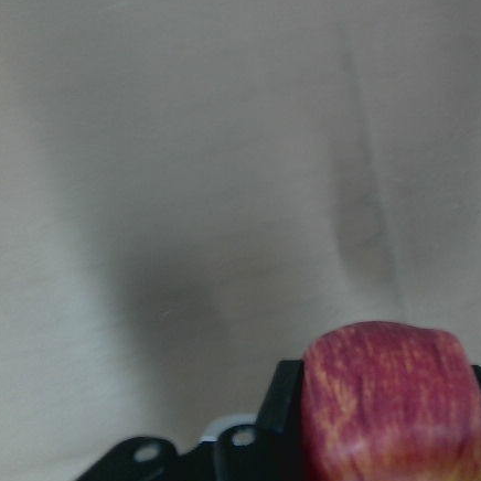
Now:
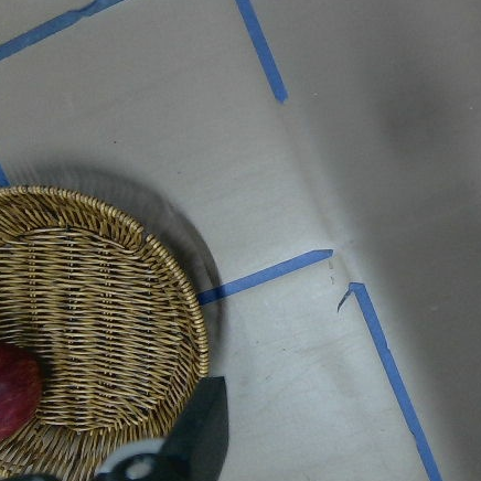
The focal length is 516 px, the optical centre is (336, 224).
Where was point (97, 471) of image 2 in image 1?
on the gripper
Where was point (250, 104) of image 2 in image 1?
out of view
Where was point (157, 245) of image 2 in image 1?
out of view
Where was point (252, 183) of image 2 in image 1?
out of view
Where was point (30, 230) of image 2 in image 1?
out of view
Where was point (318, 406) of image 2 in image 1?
out of view
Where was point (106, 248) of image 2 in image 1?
out of view
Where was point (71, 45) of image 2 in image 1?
out of view
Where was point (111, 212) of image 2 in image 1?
out of view
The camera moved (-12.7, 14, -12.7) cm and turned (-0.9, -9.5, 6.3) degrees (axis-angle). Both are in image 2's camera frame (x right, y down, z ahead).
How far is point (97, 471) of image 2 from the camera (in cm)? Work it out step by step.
Same point in image 1: it moves with the camera, so can't triangulate
Estimated depth ≈ 9.7 cm
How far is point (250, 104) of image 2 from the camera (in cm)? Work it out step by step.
Same point in image 1: out of view, so can't triangulate
Estimated depth ≈ 38.7 cm
